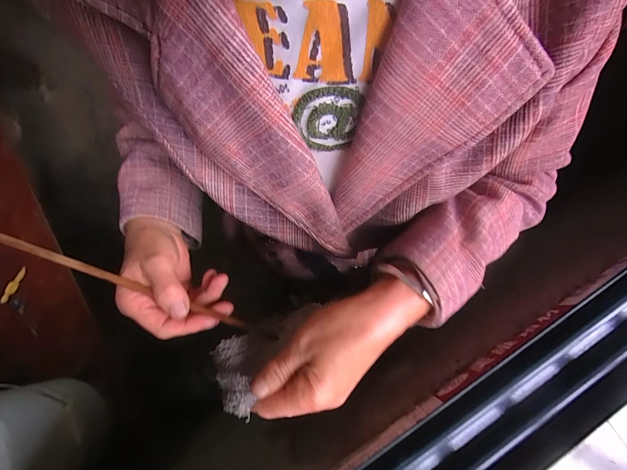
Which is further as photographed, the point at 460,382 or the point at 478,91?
the point at 460,382

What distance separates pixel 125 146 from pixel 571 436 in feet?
1.646

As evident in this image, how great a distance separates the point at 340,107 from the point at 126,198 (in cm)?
24.3

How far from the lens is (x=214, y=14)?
163 mm

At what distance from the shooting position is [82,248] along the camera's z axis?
139.4 centimetres

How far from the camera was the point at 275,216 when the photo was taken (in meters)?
0.299

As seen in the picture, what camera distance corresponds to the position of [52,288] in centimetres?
73.6

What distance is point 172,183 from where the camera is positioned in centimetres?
34.7

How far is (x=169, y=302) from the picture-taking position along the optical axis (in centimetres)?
26.9

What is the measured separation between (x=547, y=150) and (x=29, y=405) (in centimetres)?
80.6

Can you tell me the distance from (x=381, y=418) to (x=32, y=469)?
0.537 metres

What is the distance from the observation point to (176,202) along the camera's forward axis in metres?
0.346

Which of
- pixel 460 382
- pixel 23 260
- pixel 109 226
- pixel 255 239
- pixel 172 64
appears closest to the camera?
pixel 172 64

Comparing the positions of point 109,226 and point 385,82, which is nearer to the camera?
point 385,82

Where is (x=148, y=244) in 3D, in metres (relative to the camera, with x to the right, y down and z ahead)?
(-0.151, 0.009, 0.293)

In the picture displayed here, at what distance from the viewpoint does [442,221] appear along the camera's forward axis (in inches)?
10.35

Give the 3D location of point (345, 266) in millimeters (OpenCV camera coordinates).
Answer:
(51, 50, 486)

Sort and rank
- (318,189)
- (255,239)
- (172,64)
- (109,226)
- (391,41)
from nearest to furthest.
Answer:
1. (391,41)
2. (172,64)
3. (318,189)
4. (255,239)
5. (109,226)

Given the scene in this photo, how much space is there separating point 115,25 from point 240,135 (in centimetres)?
10.4

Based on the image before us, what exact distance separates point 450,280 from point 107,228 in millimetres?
1653

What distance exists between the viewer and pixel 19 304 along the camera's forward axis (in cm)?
72.4

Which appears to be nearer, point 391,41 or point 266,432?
point 391,41

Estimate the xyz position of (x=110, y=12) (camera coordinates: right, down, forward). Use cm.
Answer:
(-11.4, -12.5, 18.1)
